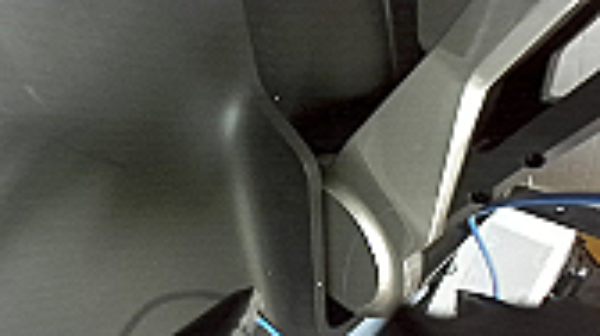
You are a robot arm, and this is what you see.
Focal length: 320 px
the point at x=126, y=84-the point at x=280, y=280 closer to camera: The point at x=126, y=84.
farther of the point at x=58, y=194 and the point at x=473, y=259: The point at x=473, y=259.
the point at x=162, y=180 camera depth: 180 mm.
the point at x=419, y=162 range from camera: 169 mm.
